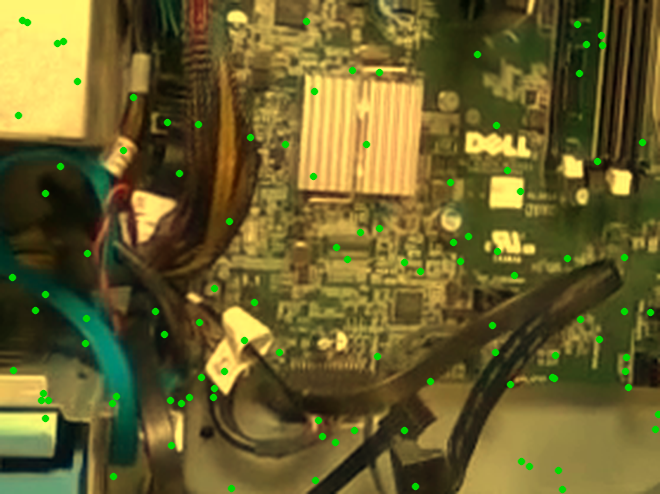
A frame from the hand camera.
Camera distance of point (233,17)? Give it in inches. 13.0 in
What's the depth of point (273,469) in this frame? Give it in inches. 14.2 in
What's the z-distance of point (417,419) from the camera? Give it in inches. 13.0 in
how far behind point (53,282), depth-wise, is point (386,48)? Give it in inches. 3.4 in
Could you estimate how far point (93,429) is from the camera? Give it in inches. 8.0 in
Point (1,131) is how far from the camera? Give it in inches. 7.2 in
